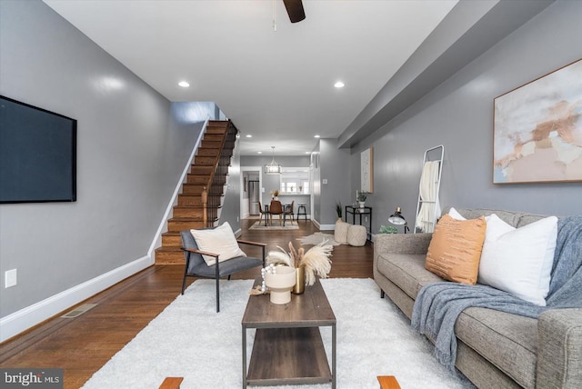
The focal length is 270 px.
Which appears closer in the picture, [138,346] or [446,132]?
[138,346]

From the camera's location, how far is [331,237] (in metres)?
6.34

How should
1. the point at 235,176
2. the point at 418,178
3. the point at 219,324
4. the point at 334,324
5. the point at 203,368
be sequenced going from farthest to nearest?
the point at 235,176 → the point at 418,178 → the point at 219,324 → the point at 203,368 → the point at 334,324

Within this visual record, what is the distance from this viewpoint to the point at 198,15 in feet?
7.66

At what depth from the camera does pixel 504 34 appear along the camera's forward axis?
6.89ft

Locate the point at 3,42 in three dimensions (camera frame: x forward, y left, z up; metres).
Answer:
(1.99, 2.13, 1.13)

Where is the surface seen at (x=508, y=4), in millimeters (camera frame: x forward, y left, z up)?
(1757, -1418, 1240)

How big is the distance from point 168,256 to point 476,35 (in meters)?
4.45

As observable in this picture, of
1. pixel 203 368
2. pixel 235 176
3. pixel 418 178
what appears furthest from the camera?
pixel 235 176

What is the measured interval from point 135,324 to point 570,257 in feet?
9.76

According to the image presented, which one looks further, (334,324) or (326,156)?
(326,156)

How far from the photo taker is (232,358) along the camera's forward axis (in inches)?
68.7

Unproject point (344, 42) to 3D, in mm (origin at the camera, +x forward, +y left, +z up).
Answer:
(2738, -540, 1545)

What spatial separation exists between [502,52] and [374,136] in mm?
3405

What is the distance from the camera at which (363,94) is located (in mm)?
4199

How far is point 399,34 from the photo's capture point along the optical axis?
2.60 meters

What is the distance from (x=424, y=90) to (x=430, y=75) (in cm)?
45

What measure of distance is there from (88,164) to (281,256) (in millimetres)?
2431

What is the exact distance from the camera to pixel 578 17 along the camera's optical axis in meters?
1.64

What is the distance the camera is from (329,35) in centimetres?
263

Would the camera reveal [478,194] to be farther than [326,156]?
No

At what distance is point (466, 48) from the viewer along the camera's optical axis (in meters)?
2.30

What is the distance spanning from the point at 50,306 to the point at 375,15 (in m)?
3.78
